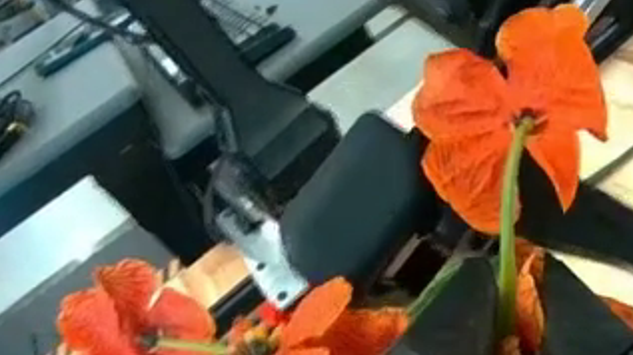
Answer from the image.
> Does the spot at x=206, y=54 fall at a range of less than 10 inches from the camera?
No
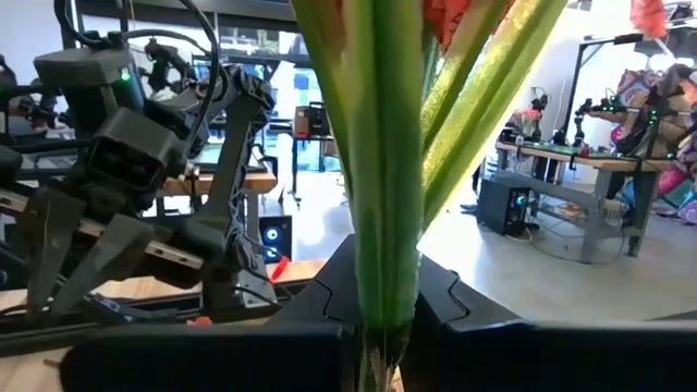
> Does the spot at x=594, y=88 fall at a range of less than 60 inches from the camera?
No
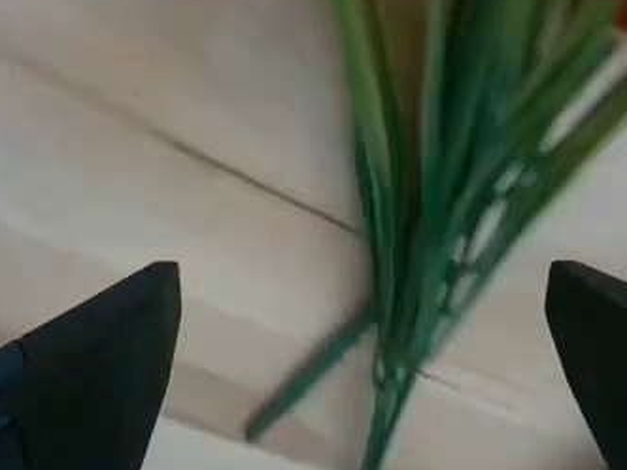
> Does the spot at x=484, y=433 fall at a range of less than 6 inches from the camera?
No
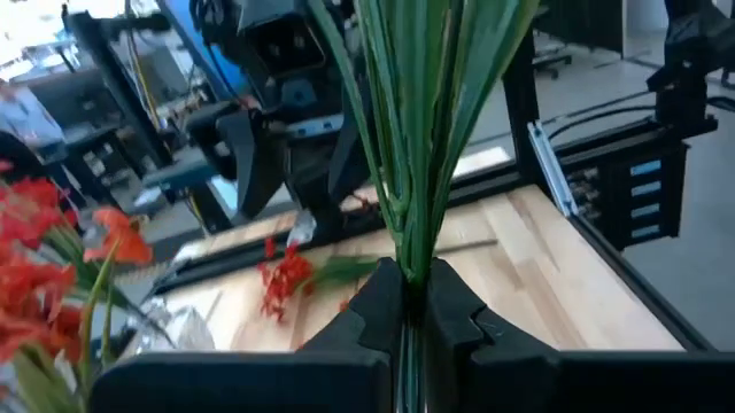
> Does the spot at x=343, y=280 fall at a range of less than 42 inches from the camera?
Yes
